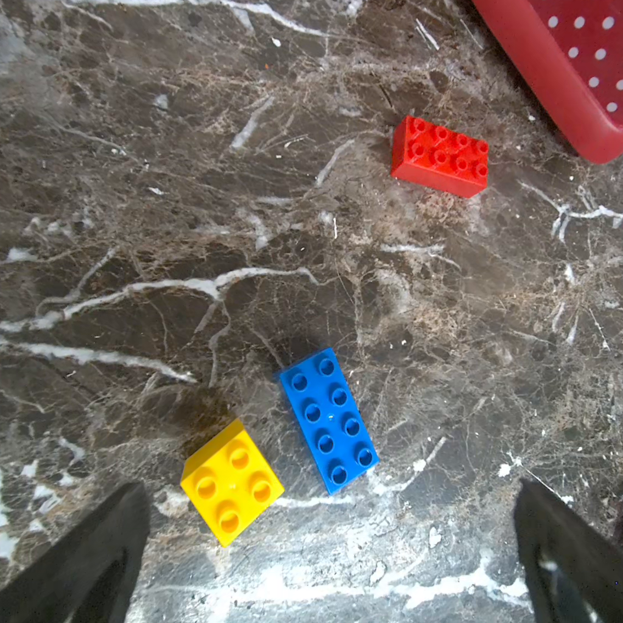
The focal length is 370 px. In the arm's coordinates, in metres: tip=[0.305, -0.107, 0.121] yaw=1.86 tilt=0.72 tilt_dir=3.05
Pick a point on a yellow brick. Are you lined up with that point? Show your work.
Yellow brick: at (231, 483)
Where the gripper would land if lowered straight down: (266, 436)
Gap right in the image ≈ -0.020 m
Gap up in the image ≈ -0.012 m
Image right, in the arm's axes = (cos(yaw), sin(yaw)) = (cos(1.86), sin(1.86)) = (-0.285, 0.958)
Image up, in the arm's axes = (-sin(yaw), cos(yaw)) = (-0.958, -0.285)
Move = gap right × image right + gap up × image up = -0.020 × (-0.285, 0.958) + (-0.012) × (-0.958, -0.285) = (0.017, -0.016) m
Target = tip + move = (0.305, -0.107) + (0.017, -0.016) = (0.322, -0.123) m
Distance to move = √(0.017² + (-0.016)²) = 0.023 m
Lined up (within 0.02 m)? 0.023 ≥ 0.02, so no
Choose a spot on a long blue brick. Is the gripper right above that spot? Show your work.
Long blue brick: at (328, 419)
Where the gripper would land if lowered straight down: (266, 436)
Gap right in the image ≈ 0.029 m
Gap up in the image ≈ 0.009 m
Image right, in the arm's axes = (cos(yaw), sin(yaw)) = (cos(1.86), sin(1.86)) = (-0.285, 0.958)
Image up, in the arm's axes = (-sin(yaw), cos(yaw)) = (-0.958, -0.285)
Move = gap right × image right + gap up × image up = 0.029 × (-0.285, 0.958) + 0.009 × (-0.958, -0.285) = (-0.017, 0.025) m
Target = tip + move = (0.305, -0.107) + (-0.017, 0.025) = (0.288, -0.082) m
Distance to move = √((-0.017)² + 0.025²) = 0.030 m
Lined up (within 0.02 m)? 0.030 ≥ 0.02, so no
